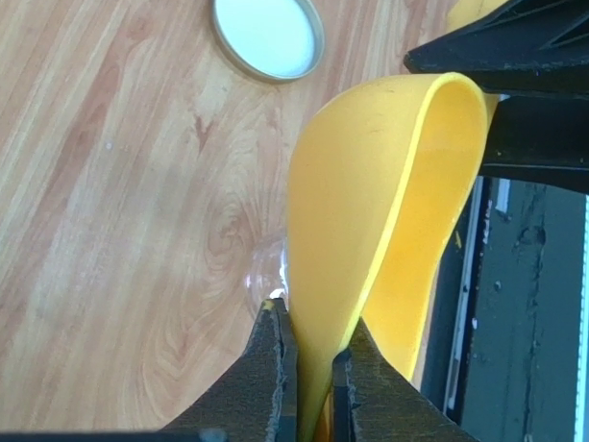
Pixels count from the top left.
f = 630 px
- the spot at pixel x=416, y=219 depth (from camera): 6.9 inches
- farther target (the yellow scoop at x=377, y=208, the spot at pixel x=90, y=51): the spot at pixel x=90, y=51
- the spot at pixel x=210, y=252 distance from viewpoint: 15.0 inches
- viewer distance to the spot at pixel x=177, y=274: 14.5 inches
